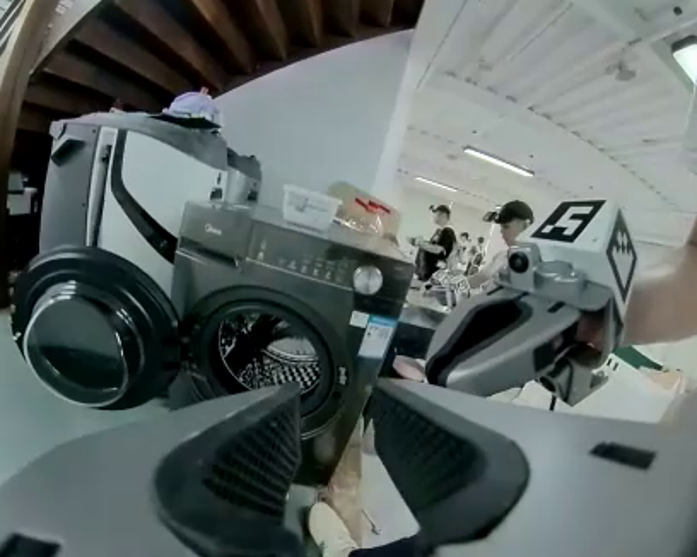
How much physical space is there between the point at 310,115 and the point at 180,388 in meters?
1.952

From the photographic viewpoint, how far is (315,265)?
22.77 inches

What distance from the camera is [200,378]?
27.25 inches

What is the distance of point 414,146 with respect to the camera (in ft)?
14.080

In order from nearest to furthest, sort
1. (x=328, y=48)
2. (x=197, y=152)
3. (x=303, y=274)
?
(x=303, y=274), (x=197, y=152), (x=328, y=48)

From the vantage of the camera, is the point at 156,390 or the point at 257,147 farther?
the point at 257,147

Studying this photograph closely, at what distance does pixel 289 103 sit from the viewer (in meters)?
1.708

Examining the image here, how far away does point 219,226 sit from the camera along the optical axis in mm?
566

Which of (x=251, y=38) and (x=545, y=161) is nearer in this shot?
(x=251, y=38)

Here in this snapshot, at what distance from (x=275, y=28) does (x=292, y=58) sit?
1.228 feet

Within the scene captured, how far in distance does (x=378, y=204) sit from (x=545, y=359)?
1322 mm

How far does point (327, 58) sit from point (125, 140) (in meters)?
1.734

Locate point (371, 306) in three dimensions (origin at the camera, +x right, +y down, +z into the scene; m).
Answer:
(0.054, 0.066, 0.605)

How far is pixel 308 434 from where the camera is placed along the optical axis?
0.725m

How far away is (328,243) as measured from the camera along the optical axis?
1.858 ft

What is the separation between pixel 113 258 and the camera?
470 mm

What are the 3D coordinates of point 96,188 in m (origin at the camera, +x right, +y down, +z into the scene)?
(-0.837, -0.277, 0.602)

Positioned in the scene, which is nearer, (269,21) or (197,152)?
(197,152)

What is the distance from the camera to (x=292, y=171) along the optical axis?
188.4cm

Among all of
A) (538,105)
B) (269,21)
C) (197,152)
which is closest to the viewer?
(197,152)

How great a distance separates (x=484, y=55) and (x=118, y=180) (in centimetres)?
277.7

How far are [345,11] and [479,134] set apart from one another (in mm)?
2802

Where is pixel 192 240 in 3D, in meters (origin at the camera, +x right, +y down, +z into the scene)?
(-0.394, -0.091, 0.580)
